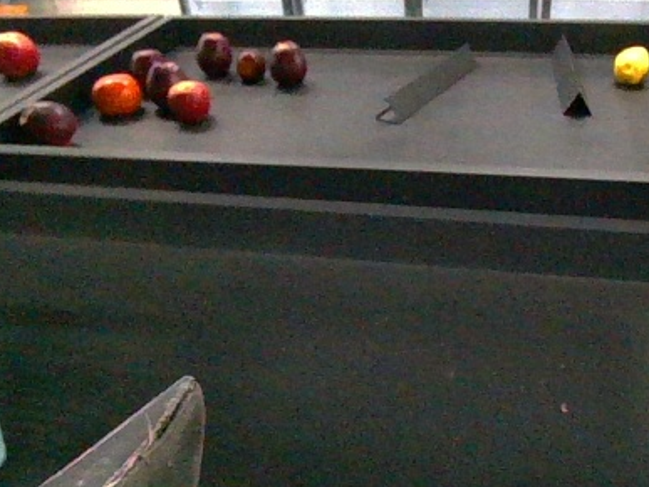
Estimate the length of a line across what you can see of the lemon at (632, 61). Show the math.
Actual size: about 8.5 cm
Edge pixels: (632, 46), (632, 88)
Size in the image = 88 - 46 = 42 px
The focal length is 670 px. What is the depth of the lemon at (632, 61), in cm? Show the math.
Distance from the camera = focal length * actual size / size in the image = 670 * 8.5 / 42 = 135.6 cm
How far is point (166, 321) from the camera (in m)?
0.759
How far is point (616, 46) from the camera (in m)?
1.505
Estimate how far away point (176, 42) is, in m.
1.631
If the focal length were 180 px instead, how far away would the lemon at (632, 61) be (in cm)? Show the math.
Distance from the camera = focal length * actual size / size in the image = 180 * 8.5 / 42 = 36.4 cm
